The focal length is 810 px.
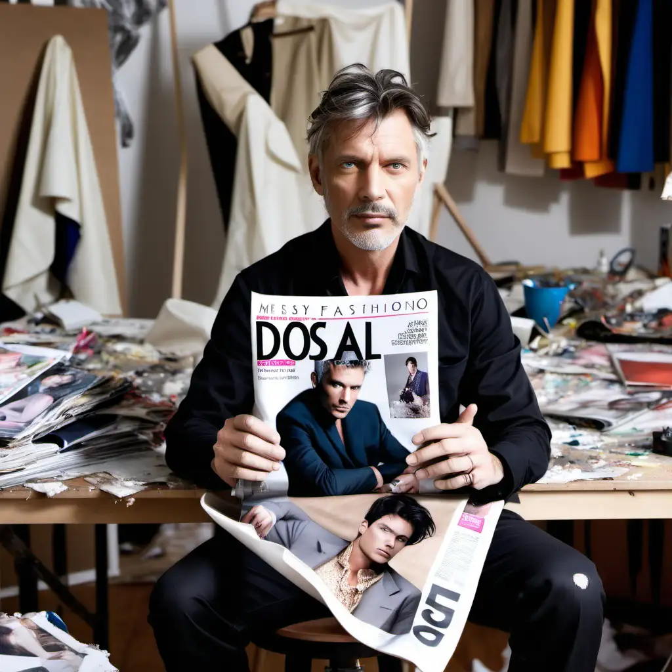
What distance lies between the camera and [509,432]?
1.13 meters

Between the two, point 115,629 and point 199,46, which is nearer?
point 115,629

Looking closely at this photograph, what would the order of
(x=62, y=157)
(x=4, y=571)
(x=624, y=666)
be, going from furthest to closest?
(x=62, y=157), (x=4, y=571), (x=624, y=666)

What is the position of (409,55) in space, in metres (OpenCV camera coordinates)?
(0.30, -1.12, 3.24)

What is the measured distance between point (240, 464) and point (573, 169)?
7.84 ft

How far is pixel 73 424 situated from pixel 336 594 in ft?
1.67

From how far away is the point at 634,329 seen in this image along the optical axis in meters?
1.93

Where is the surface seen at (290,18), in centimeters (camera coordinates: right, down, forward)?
(-15, -104, 265)

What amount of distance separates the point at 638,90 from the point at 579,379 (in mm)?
1524

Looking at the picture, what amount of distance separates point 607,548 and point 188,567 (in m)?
1.26

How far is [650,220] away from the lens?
132 inches

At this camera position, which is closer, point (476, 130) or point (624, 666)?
point (624, 666)

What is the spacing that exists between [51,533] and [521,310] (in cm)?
132

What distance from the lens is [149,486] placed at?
44.0 inches

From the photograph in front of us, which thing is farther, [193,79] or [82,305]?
[193,79]

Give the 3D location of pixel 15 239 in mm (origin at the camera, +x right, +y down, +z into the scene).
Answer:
(-999, -300, 2523)

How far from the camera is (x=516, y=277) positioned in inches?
101

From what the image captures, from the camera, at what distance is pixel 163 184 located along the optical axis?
3256mm

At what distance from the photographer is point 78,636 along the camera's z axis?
1927mm

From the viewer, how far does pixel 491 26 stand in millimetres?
2973

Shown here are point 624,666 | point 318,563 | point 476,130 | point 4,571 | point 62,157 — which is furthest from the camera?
point 476,130

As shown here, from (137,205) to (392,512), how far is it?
2.52 metres

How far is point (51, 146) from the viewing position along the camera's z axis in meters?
2.51
